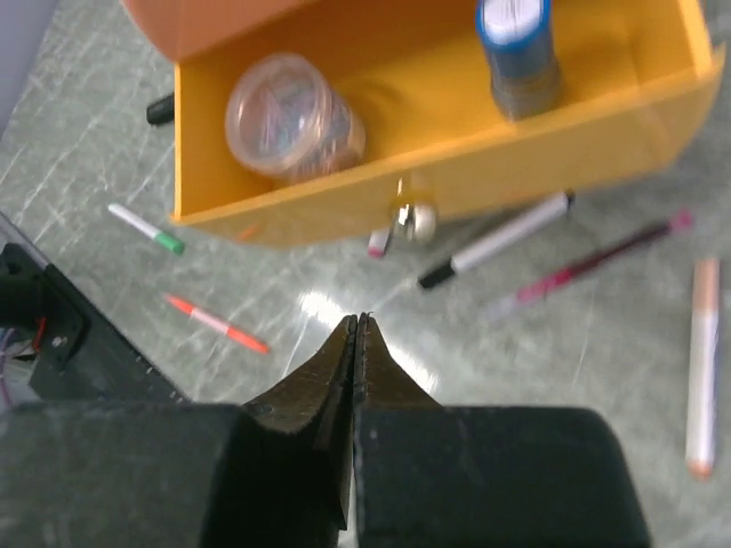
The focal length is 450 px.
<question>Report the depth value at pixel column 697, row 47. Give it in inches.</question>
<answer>5.2 inches</answer>
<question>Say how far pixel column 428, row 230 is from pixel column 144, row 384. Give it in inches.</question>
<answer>15.1 inches</answer>
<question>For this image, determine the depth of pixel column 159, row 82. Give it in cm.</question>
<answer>49.9 centimetres</answer>
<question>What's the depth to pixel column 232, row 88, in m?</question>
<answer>0.254 metres</answer>
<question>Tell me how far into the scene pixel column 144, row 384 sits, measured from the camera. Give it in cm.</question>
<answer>45.0 centimetres</answer>
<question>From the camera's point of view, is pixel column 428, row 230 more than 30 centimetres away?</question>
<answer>nope</answer>
